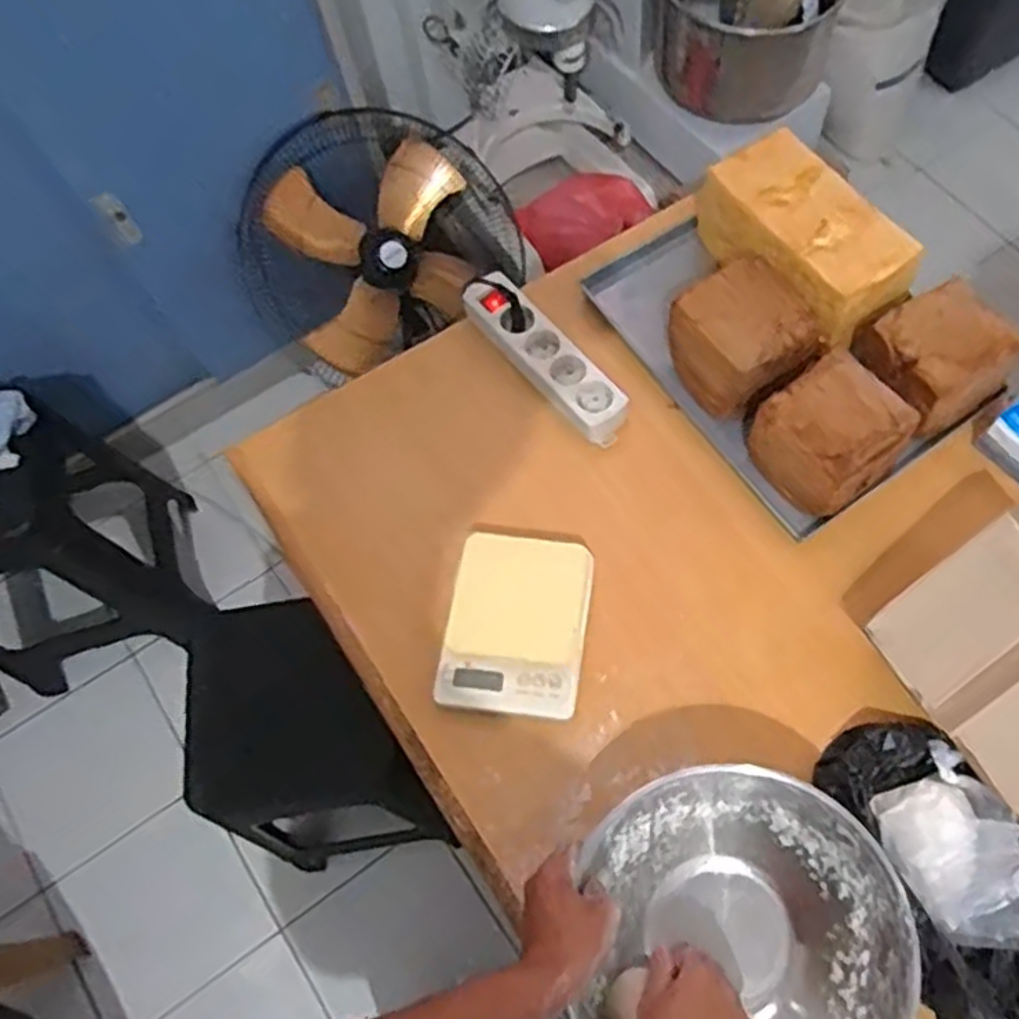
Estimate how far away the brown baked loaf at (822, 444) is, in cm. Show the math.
Endpoints: (776, 491), (884, 383)
True span ≈ 15.3 cm
Span in pixels = √((884 - 776)² + (491 - 383)²) = 153 px
Focal length ≈ 810 px
Depth = focal length · true span / span in pixels = 810 · 15.3 / 153 = 81.0 cm
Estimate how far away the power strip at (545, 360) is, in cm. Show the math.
Endpoints: (470, 282), (619, 432)
True span ≈ 22.8 cm
Span in pixels = √((619 - 470)² + (432 - 282)²) = 211 px
Depth = focal length · true span / span in pixels = 810 · 22.8 / 211 = 87.5 cm
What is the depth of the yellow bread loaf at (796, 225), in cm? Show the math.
Endpoints: (715, 164), (885, 310)
True span ≈ 24.4 cm
Span in pixels = √((885 - 715)² + (310 - 164)²) = 224 px
Depth = focal length · true span / span in pixels = 810 · 24.4 / 224 = 88.2 cm
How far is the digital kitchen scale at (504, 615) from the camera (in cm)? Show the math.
Endpoints: (526, 535), (500, 716)
True span ≈ 17.3 cm
Span in pixels = √((526 - 500)² + (716 - 535)²) = 183 px
Depth = focal length · true span / span in pixels = 810 · 17.3 / 183 = 76.6 cm
